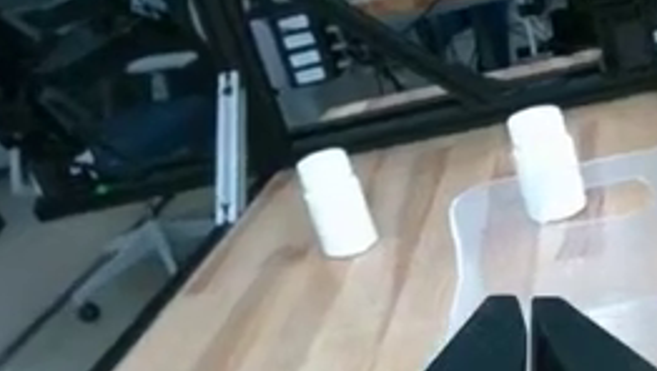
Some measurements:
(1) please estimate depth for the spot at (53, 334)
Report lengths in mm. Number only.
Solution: 2773
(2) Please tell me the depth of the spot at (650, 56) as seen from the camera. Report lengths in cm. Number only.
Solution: 69.6
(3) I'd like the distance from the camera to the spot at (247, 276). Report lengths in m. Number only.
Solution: 0.623
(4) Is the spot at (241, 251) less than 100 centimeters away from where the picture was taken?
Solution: Yes.
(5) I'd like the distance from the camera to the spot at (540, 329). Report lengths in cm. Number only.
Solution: 9.0
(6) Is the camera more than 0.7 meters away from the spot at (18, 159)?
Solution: Yes.
